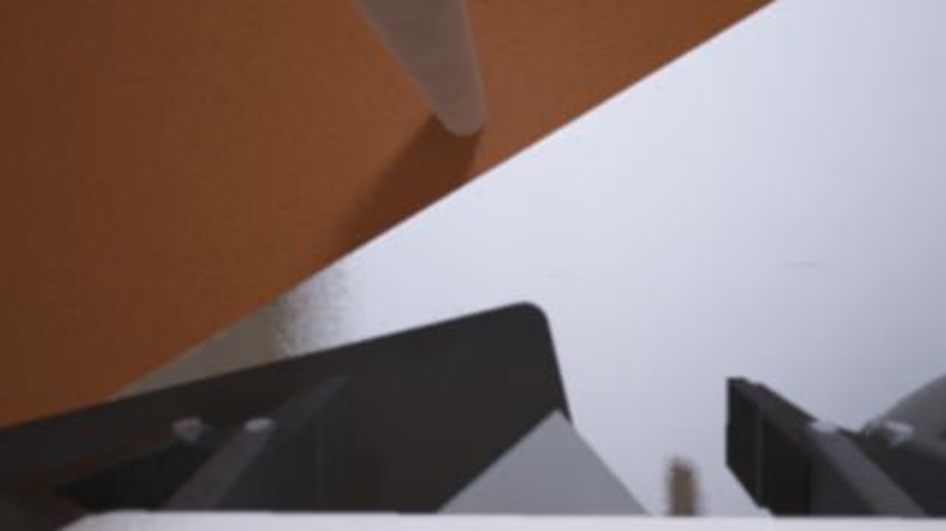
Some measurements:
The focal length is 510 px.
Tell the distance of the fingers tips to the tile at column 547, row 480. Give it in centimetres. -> 7.8
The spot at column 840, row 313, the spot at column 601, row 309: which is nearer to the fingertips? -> spot at column 601, row 309
